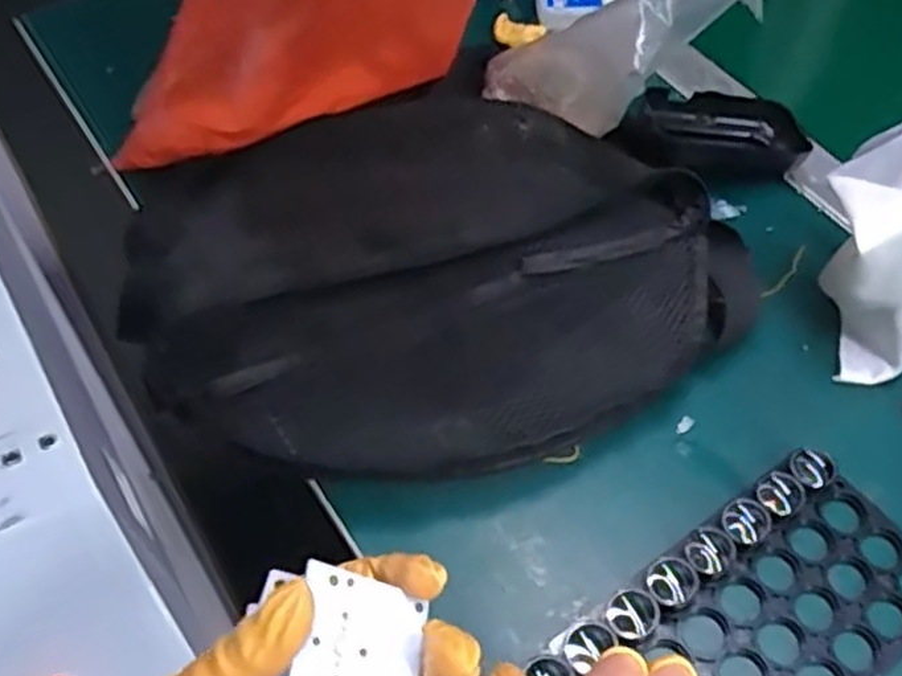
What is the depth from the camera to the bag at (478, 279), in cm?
47.0
